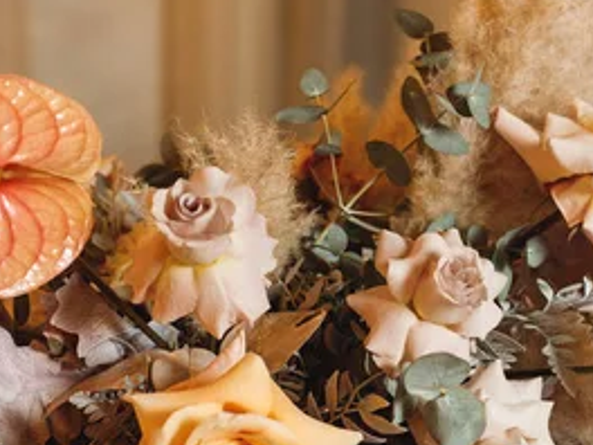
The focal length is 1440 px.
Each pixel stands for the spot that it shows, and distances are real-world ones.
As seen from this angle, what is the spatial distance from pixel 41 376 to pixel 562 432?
27 cm

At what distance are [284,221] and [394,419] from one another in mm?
112

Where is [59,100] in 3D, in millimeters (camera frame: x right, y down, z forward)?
(-120, -62, 729)

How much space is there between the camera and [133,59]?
7.65 feet

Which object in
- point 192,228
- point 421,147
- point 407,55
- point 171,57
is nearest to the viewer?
point 192,228

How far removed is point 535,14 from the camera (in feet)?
2.47

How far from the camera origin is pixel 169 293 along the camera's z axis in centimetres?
65

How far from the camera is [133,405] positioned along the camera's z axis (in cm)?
66

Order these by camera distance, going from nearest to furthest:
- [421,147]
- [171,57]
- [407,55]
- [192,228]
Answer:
[192,228] → [421,147] → [407,55] → [171,57]

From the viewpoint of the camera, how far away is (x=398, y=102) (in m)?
0.82

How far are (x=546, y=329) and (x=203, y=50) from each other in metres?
1.63

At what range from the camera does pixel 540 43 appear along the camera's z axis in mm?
756

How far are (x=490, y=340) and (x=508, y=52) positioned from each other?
0.15 m

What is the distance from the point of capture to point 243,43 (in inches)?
90.8

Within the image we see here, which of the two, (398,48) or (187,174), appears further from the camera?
(398,48)

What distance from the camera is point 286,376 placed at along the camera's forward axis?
2.37ft

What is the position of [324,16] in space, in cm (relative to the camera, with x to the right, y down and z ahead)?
(5, -33, 237)

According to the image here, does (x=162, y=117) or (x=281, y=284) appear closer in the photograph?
(x=281, y=284)

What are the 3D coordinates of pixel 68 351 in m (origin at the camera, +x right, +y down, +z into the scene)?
(-0.11, 0.06, 0.72)

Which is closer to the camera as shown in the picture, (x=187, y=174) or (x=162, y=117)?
(x=187, y=174)

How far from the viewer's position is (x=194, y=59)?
2314 millimetres

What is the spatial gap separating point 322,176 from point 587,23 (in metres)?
0.17

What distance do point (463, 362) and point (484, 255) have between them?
11 cm
